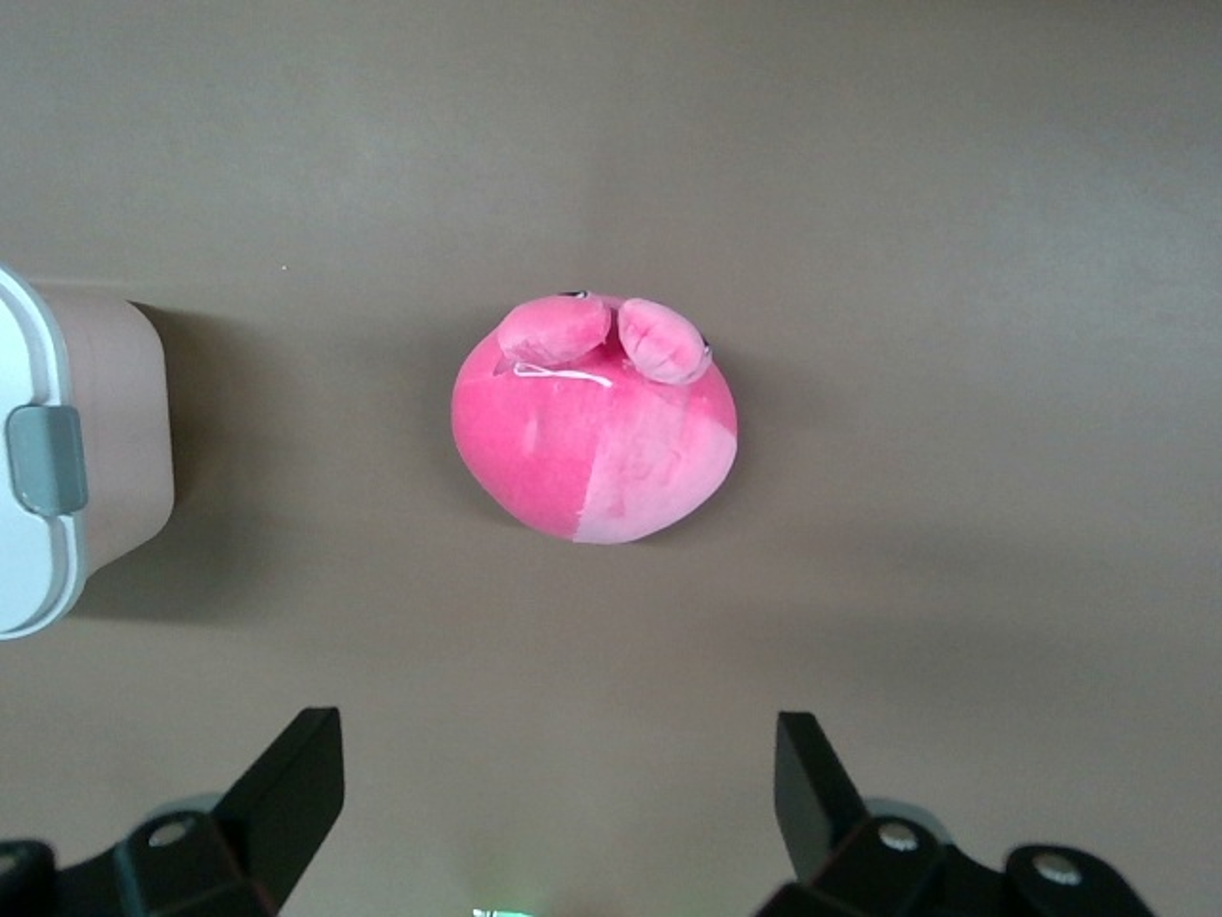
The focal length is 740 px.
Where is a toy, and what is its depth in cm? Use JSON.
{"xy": [596, 421], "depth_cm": 42.6}
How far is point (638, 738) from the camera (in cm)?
60.9
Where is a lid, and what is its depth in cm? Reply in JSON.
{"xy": [44, 568], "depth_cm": 45.0}
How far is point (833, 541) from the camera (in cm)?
56.8
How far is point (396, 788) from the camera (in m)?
0.630
